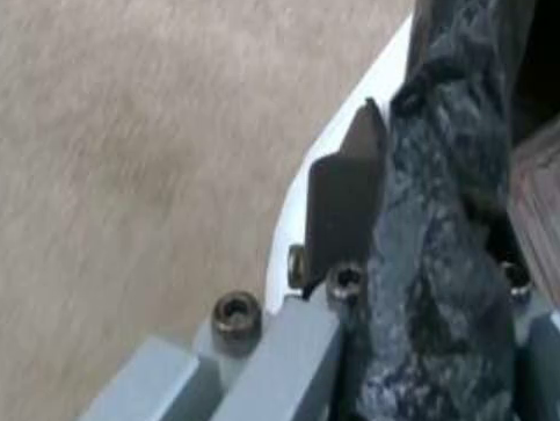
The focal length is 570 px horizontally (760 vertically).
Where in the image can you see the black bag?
(480, 19)

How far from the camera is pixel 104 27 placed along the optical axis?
21.51 inches

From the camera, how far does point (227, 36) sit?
22.11 inches

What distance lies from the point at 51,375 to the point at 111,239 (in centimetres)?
8.7

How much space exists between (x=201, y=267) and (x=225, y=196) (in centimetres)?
5.3

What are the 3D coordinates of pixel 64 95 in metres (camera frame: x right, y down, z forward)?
(-0.189, -0.077, 0.515)

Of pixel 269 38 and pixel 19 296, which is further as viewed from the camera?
pixel 269 38

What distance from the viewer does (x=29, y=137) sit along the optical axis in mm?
496

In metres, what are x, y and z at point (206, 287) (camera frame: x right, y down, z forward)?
(-0.057, 0.044, 0.466)

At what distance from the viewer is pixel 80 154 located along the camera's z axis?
0.496m

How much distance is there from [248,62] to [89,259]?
20.1cm

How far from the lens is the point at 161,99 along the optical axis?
526mm

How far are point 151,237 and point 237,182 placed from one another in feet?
0.262

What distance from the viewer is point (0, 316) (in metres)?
0.442

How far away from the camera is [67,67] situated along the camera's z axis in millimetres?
525

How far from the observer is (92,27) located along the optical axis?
0.544 meters
